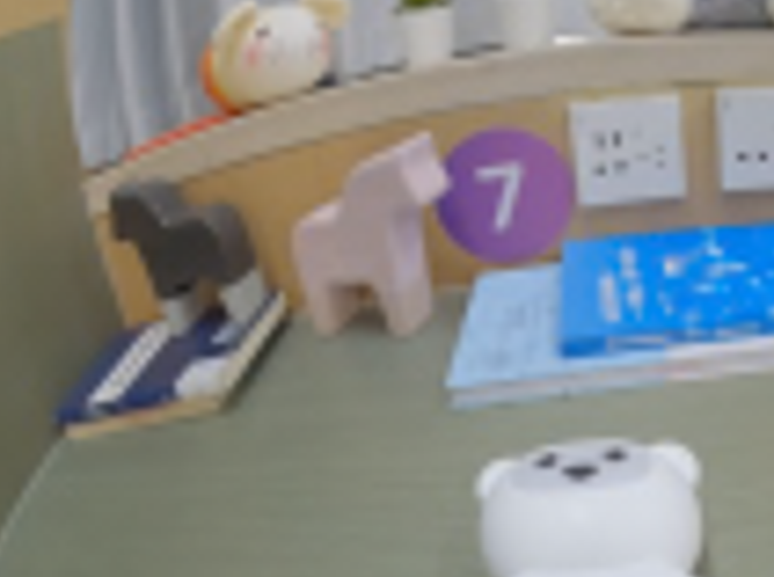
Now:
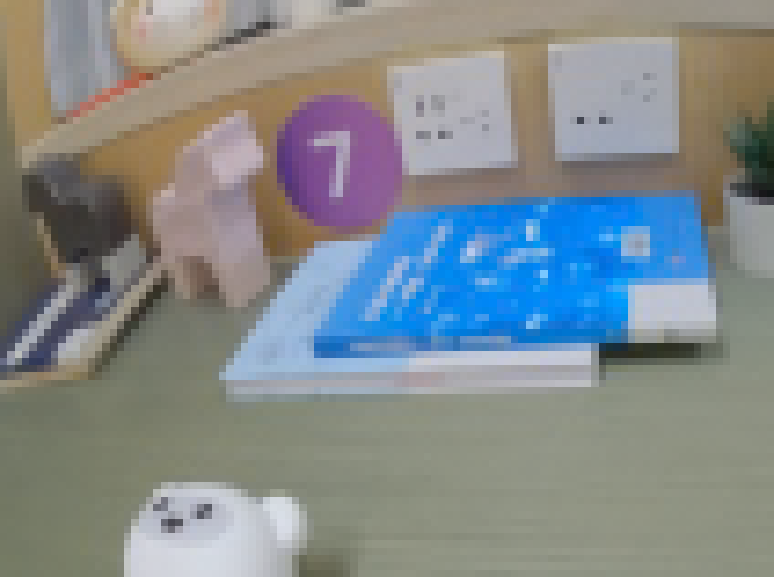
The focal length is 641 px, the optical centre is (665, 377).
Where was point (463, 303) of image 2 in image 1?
[699, 304]
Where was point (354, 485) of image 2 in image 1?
hidden
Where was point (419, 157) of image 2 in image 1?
[595, 188]
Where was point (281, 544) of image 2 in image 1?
[689, 485]
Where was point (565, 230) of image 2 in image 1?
[744, 248]
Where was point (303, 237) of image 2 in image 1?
[463, 268]
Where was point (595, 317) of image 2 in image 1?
out of view
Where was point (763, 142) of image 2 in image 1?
out of view
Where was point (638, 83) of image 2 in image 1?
out of view
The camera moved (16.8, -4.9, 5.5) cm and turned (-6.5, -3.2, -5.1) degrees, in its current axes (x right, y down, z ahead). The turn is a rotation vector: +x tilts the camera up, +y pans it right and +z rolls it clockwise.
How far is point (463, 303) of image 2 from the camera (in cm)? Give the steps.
In image 1: (699, 304)
Lens distortion: too large to triangulate
Estimated depth ≈ 35.7 cm
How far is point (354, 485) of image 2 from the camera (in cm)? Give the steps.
In image 1: hidden, so can't triangulate
Estimated depth ≈ 28.8 cm
